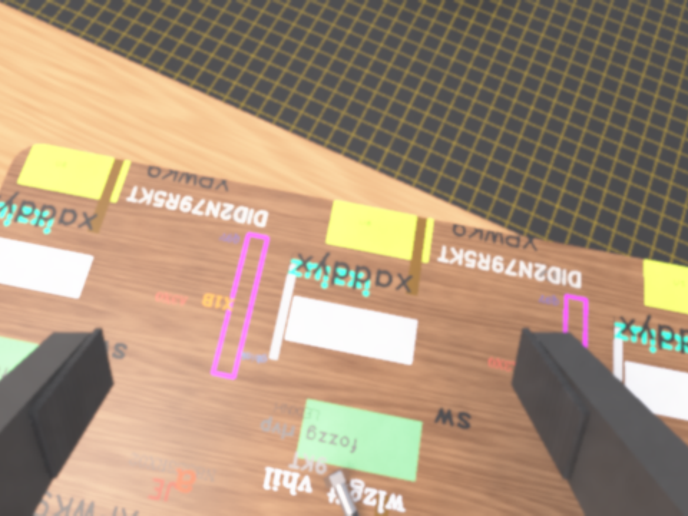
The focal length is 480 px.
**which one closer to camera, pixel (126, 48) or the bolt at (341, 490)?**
bolt at (341, 490)

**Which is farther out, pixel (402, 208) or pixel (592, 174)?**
pixel (592, 174)

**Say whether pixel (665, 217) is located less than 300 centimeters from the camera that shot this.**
Yes.

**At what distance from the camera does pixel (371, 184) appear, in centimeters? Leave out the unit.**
34

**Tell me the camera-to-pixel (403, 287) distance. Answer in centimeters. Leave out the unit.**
31

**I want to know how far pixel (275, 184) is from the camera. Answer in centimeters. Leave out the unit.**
33

